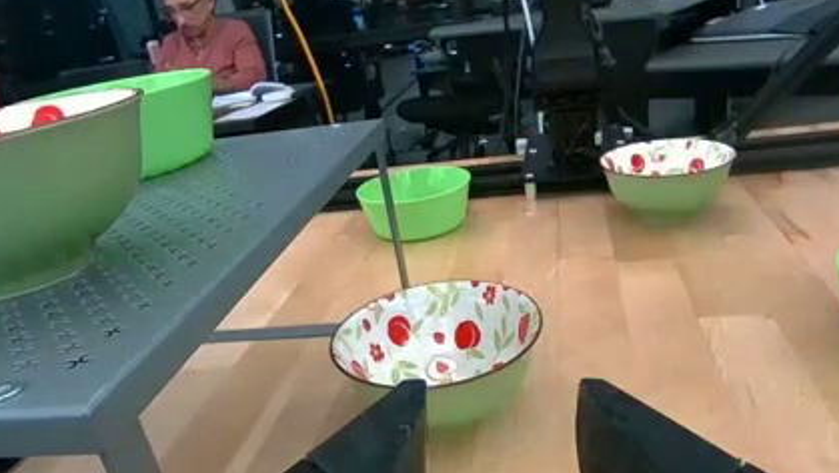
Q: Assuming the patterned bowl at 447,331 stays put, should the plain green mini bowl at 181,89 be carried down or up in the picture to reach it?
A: down
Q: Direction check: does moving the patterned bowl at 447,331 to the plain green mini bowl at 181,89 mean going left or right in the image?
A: left
